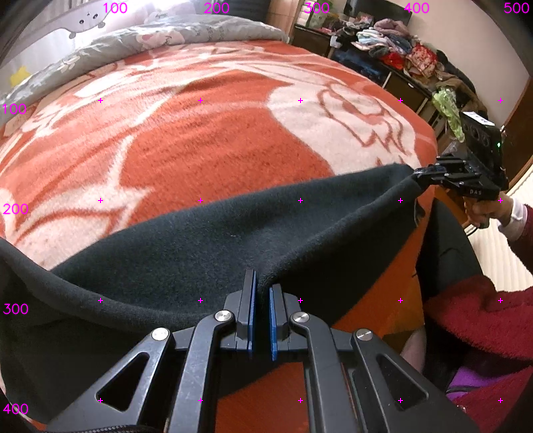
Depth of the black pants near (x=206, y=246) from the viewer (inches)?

6.0

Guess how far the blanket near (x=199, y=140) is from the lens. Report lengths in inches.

11.2

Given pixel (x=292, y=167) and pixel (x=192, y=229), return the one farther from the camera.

pixel (x=292, y=167)

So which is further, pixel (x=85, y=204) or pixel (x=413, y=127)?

pixel (x=413, y=127)

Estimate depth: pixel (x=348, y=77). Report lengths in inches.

25.1

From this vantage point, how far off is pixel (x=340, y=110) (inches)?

16.8

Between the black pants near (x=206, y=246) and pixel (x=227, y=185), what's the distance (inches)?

4.5

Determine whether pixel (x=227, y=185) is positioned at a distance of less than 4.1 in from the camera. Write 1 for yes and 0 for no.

0

